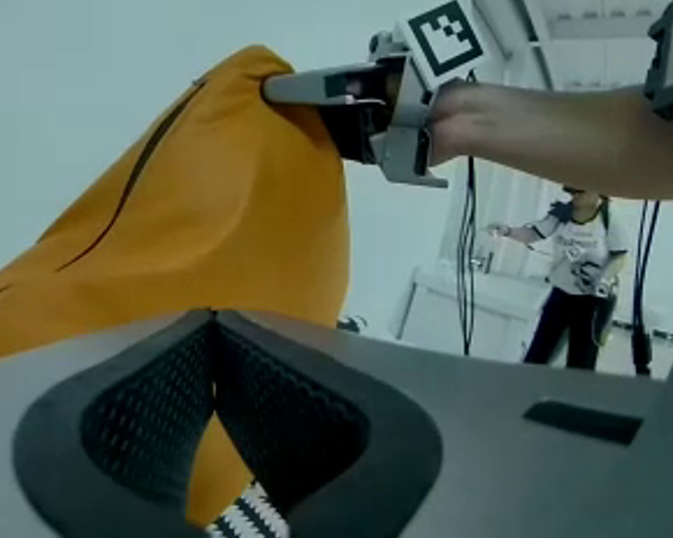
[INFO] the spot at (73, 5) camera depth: 34 cm
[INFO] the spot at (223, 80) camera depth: 26 cm
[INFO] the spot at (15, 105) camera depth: 34 cm
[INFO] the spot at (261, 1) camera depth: 62 cm
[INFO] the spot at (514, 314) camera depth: 137 cm
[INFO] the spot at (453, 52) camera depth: 25 cm
